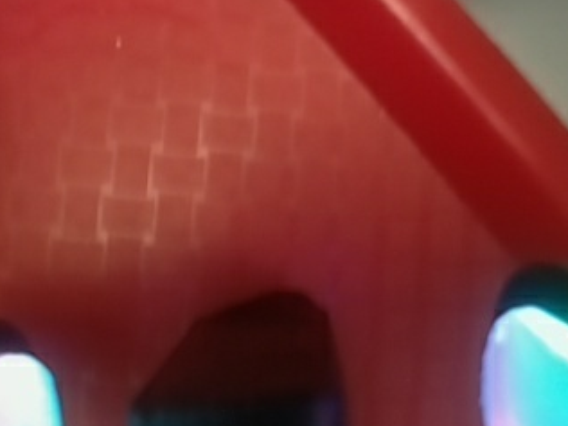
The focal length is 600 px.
What's the depth to point x=416, y=263? Use cm. Tell me briefly. Answer: Point x=416, y=263 sits about 10.9 cm away.
Does point x=177, y=175 lie beyond 4 cm of the camera? Answer: Yes.
How far into the scene is point x=173, y=247, counting from the camera? Use cm. Tell me briefly. Answer: Roughly 10.6 cm.
What's the depth to point x=200, y=191? Use cm. Tell me briefly. Answer: The camera is 10.6 cm from point x=200, y=191.
Check whether the distance from the camera to point x=417, y=340 exceeds 20 cm. Answer: No.
What's the distance between point x=200, y=191 and point x=417, y=340? Use cm. Tell me briefly. Answer: Just about 4.7 cm.
